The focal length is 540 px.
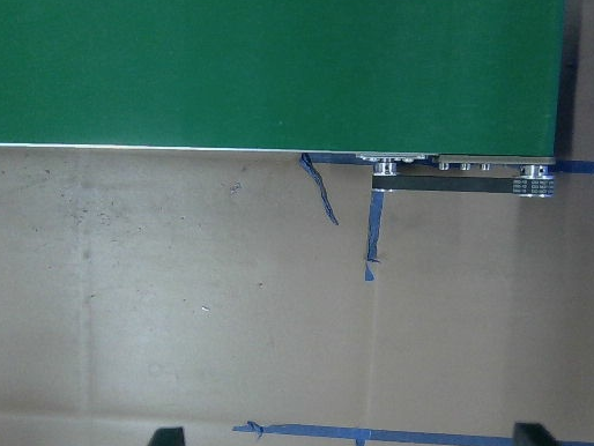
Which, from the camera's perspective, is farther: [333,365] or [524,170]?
[333,365]

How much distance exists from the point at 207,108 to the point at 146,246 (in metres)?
0.148

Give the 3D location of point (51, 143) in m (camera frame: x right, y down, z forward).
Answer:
(-0.174, -0.056, 0.385)

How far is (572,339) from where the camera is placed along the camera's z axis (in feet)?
1.460

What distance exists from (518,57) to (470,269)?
0.564 feet

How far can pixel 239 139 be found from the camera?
1.233 ft

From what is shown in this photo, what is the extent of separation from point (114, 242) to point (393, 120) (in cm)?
25.6

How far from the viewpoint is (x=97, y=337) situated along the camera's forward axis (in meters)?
0.473

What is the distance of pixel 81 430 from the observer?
48.3 cm

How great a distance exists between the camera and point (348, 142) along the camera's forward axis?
1.218 feet

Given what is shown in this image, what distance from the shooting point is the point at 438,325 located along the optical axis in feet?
1.481

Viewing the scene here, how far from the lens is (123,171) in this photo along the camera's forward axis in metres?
0.456

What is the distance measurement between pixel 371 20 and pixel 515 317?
0.266 meters

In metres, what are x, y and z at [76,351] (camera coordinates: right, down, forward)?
(-0.195, 0.114, 0.476)

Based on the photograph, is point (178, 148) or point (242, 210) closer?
point (178, 148)

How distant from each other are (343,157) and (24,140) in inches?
9.37

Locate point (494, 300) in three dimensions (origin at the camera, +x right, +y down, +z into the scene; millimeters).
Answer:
(165, 65, 446)

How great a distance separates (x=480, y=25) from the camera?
0.360m

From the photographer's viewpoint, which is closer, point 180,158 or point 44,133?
point 44,133

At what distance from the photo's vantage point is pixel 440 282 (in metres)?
0.448

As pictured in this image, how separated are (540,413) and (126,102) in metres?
0.418
